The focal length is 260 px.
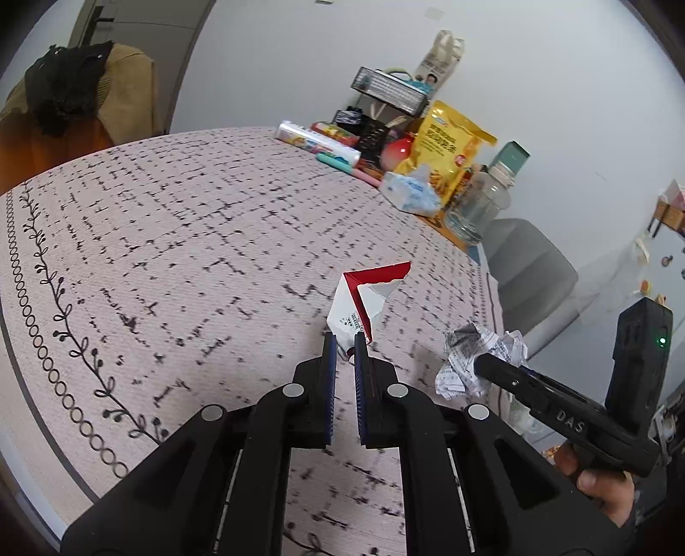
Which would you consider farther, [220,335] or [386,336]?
[386,336]

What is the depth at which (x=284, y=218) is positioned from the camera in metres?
0.322

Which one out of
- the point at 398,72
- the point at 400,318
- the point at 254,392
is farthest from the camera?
the point at 398,72

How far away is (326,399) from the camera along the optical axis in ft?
0.240

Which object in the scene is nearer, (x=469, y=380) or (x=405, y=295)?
(x=469, y=380)

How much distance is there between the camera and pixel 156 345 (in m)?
0.144

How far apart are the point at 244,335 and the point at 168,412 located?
0.084 meters

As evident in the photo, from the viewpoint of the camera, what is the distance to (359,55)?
2.666ft

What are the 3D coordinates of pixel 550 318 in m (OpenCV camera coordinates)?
(1.008, 0.215, 0.969)

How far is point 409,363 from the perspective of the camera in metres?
0.245

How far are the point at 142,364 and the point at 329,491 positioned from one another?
14.7 cm

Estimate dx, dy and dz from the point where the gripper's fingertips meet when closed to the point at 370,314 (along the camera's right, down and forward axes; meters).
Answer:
(0.017, -0.011, 0.025)

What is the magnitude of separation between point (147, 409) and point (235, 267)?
0.150m

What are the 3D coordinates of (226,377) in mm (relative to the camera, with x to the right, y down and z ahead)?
(-78, 70, 157)

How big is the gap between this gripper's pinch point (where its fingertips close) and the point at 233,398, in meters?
0.087

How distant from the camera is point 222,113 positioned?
1.161 meters

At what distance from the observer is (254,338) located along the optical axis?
19.0cm

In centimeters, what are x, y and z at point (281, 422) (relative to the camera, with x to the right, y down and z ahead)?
(-1.6, 3.9, 6.1)

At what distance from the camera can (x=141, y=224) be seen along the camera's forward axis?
8.05 inches

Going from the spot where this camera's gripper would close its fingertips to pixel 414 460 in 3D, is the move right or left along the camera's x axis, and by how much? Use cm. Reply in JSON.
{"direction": "right", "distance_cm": 1.6}

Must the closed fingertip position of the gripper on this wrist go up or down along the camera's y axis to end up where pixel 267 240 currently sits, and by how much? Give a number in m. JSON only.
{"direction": "up", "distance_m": 0.072}

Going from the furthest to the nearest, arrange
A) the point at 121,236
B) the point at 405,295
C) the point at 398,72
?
the point at 398,72, the point at 405,295, the point at 121,236

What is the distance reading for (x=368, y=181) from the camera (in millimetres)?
580

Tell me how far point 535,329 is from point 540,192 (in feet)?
2.186

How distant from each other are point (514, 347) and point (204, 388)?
0.230 m

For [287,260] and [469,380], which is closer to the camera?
[469,380]

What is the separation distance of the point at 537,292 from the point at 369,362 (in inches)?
32.89
